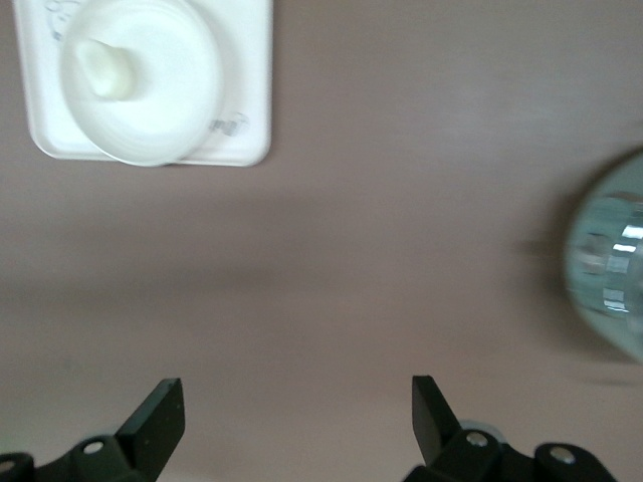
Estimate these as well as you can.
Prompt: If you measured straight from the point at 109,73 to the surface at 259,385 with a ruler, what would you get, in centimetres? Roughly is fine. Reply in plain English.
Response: Between the point at 109,73 and the surface at 259,385, the distance is 44 cm.

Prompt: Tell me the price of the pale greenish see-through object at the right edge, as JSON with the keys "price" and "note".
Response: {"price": null, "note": "The price can't be told from the photo."}

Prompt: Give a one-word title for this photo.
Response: Tabletop

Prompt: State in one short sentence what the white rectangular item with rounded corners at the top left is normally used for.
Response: It looks like a tray, which is normally used for holding or carrying things.

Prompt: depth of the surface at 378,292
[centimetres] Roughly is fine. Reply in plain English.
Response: Seen from the camera, the surface at 378,292 lies at a depth of 50 cm.

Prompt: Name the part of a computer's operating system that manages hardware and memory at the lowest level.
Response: The kernel

